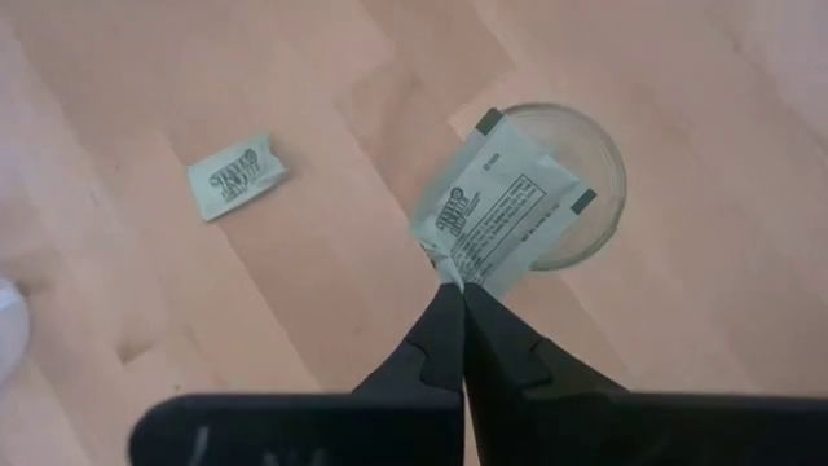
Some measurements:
**open gripper how much for the green-and-white Stevia sachet at (237, 174)?
(A) 54 mm
(B) 34 mm**
(B) 34 mm

**How far away does the green-and-white Stevia sachet at (237, 174) sit from the point where this was shot?
(A) 240 mm
(B) 486 mm**
(A) 240 mm

